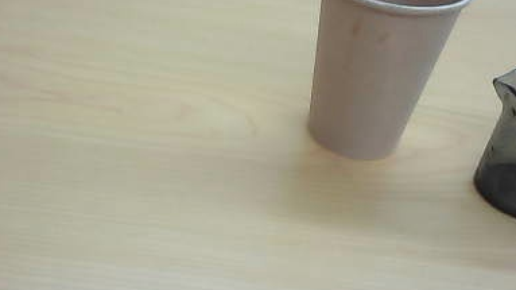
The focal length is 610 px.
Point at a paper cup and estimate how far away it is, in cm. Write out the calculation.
Position in the image: (388, 57)
Edges: (318, 23), (428, 79)
Size in the image = √((428 − 318)² + (79 − 23)²) = 123 px
Actual size ≈ 6.2 cm
Depth = focal length × actual size ÷ size in the image = 610 × 6.2 ÷ 123 = 30.7 cm
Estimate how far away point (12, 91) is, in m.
0.345
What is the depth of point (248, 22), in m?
0.450
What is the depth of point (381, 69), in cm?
29.5
